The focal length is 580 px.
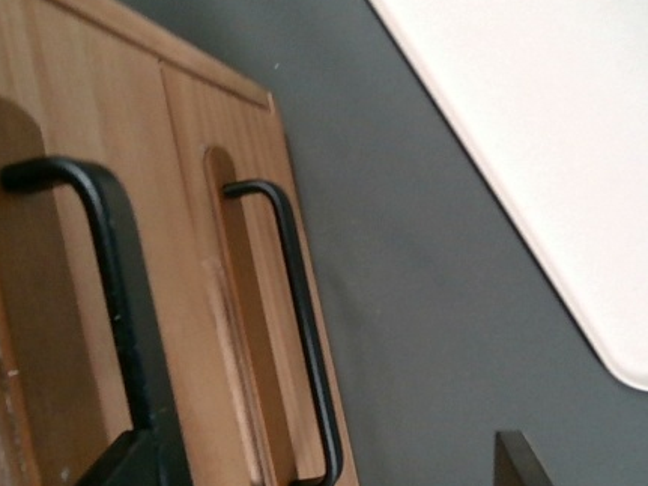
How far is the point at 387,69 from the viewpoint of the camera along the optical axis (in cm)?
41.3

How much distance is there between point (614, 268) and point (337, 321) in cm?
19.7

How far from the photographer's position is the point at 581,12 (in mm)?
374

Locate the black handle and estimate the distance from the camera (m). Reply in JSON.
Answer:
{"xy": [115, 288], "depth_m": 0.150}

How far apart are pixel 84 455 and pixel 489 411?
313 mm

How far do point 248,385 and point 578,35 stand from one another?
0.307 meters

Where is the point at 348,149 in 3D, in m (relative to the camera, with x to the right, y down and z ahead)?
(0.018, -0.068, 0.425)

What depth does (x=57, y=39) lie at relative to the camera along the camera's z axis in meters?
0.195

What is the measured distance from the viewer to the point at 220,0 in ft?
1.457

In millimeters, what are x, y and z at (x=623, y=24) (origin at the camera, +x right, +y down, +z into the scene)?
(196, -143, 367)

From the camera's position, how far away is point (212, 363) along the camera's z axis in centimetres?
25.1

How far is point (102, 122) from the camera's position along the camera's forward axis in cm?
21.0

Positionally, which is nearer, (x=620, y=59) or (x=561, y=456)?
(x=620, y=59)

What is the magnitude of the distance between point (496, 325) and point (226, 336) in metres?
0.214

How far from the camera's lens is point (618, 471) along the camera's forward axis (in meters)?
0.385

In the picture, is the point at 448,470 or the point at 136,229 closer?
the point at 136,229

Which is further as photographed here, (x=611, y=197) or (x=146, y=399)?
(x=611, y=197)

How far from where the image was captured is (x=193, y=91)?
0.956ft
